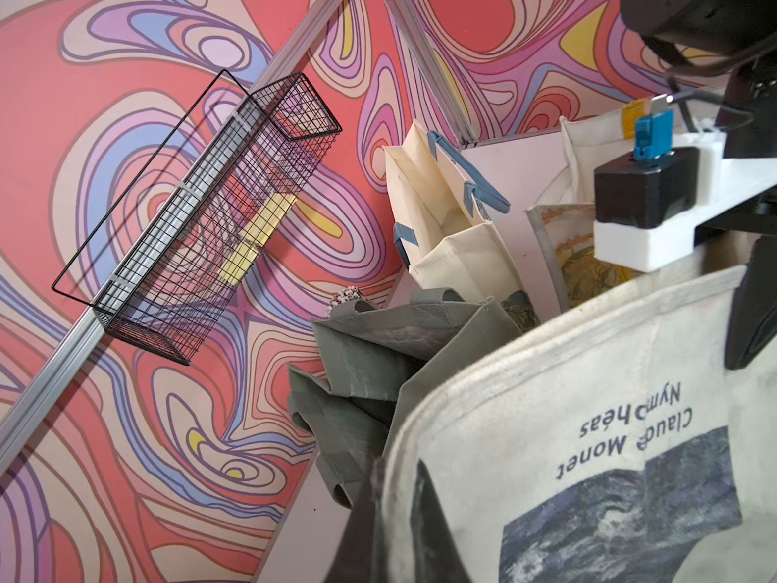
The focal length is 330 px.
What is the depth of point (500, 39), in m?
0.703
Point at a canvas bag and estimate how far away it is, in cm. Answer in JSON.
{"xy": [448, 242], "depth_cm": 42.2}
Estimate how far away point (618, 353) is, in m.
0.149
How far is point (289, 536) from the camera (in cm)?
64.4
